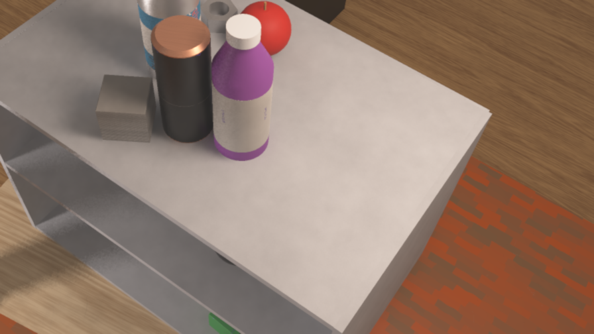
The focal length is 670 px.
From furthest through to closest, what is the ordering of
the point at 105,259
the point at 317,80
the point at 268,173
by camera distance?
1. the point at 105,259
2. the point at 317,80
3. the point at 268,173

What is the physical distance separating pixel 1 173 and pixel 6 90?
139.4cm

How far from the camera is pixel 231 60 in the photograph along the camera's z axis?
588 millimetres

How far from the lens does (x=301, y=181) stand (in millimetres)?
682

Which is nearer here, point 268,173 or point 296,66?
point 268,173

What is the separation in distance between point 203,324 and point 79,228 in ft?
0.79

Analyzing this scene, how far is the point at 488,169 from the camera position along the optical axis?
1.13m

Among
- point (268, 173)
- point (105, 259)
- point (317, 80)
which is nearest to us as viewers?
point (268, 173)

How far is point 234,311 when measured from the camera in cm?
77.0

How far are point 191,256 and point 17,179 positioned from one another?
0.28 m

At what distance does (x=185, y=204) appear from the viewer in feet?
2.15

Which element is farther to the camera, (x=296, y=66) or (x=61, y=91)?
(x=296, y=66)

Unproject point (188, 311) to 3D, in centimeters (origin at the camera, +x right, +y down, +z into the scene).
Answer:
(-15.1, 20.1, 93.8)

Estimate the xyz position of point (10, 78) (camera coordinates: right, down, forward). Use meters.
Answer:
(-0.309, -0.096, 0.728)

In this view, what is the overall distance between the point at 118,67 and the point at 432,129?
353mm

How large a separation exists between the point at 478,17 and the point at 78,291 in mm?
2018

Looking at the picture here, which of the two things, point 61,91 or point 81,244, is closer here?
point 61,91

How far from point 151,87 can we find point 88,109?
82mm

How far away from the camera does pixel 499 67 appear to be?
7.880ft

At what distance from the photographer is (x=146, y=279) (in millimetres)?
960

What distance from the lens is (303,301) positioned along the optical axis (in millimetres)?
608

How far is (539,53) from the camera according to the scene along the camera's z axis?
245.9cm

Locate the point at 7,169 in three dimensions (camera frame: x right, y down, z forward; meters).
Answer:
(-0.376, 0.004, 0.874)
